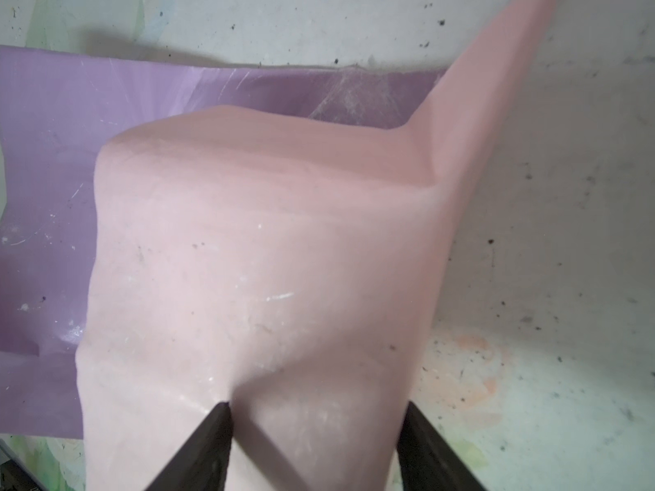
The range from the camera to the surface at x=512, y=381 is 124 mm.
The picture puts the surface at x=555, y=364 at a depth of 119 mm.
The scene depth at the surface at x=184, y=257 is 84 mm.
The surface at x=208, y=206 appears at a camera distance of 79 mm.
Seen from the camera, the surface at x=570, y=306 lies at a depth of 117 mm.
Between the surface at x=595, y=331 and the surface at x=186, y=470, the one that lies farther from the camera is the surface at x=595, y=331.
